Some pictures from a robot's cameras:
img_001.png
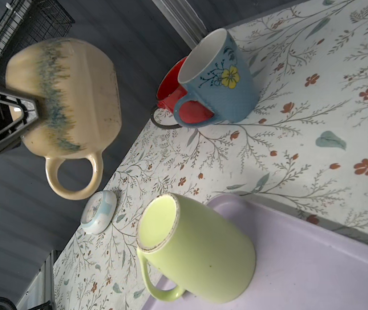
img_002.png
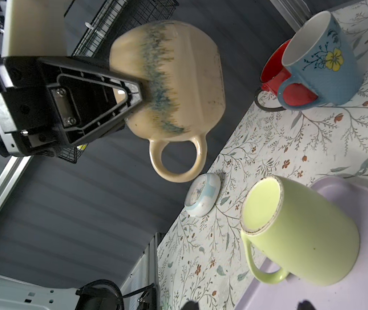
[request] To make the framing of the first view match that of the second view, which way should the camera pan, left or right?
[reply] Left.
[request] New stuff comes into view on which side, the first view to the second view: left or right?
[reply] Left.
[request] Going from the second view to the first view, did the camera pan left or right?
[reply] Right.
